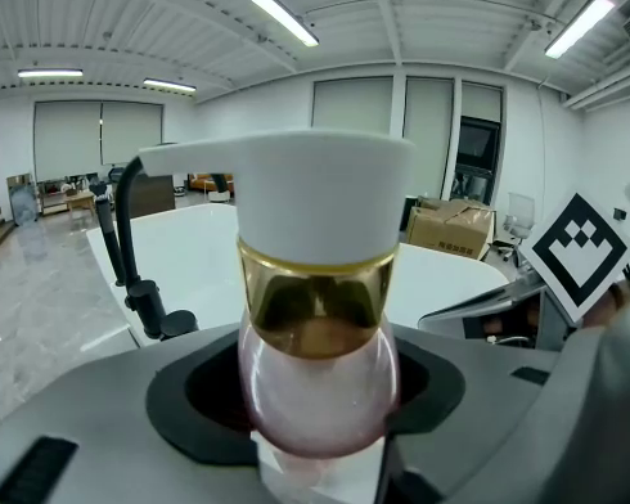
How far does the spot at column 235, row 130 lie from the point of view of this shot? Round it. Don't use digits. Answer: four hundred eleven centimetres
State how much farther from the camera the spot at column 142, row 133 is than the spot at column 350, row 71. Round it. Don't use digits. Answer: ninety-three centimetres
Judge whether the spot at column 215, row 62 lies more than 100 centimetres away from the camera. Answer: yes
How far from the spot at column 215, row 62 is the spot at column 235, row 130? Round it. Don't use digits. Answer: one hundred seventy-four centimetres
what depth is the spot at column 387, row 63 at
Round it. Don't use digits. Answer: two hundred thirty centimetres
Could you work out the distance between the spot at column 144, row 109 and the spot at column 387, row 63? Round it. Don't use digits. Answer: six hundred four centimetres
